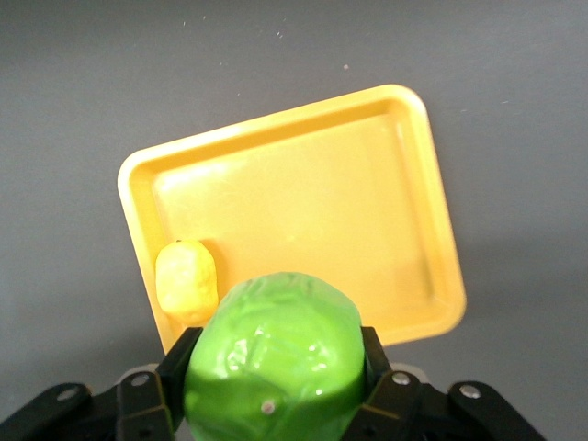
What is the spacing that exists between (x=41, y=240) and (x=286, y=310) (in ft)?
1.335

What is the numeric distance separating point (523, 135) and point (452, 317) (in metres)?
0.207

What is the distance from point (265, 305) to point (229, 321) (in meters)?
0.015

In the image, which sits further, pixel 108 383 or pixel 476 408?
pixel 108 383

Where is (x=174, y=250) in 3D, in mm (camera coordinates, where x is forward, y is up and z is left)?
(355, -28, 122)

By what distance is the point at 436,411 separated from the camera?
0.103m

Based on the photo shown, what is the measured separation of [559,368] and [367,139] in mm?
334

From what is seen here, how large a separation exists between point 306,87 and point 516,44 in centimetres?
22.3

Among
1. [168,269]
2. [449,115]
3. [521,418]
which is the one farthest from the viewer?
[449,115]

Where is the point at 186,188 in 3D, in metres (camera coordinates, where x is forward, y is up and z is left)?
(0.397, 0.037, 0.122)

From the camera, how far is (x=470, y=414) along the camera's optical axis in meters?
0.093

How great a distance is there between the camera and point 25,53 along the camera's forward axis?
0.394m

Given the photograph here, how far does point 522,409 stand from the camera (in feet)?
1.315

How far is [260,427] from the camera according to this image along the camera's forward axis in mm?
115

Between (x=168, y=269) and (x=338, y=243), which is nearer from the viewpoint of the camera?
(x=168, y=269)

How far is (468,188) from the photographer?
38.2 cm

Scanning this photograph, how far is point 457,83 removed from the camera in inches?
14.68

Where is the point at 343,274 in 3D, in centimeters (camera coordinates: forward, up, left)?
(39.5, -5.8, -5.2)

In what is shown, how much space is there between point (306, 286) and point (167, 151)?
27.9 centimetres

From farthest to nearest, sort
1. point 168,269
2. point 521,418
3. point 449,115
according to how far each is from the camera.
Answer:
point 449,115 > point 168,269 > point 521,418

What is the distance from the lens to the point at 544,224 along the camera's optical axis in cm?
38.1

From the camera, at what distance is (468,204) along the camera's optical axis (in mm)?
384

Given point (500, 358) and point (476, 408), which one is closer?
point (476, 408)
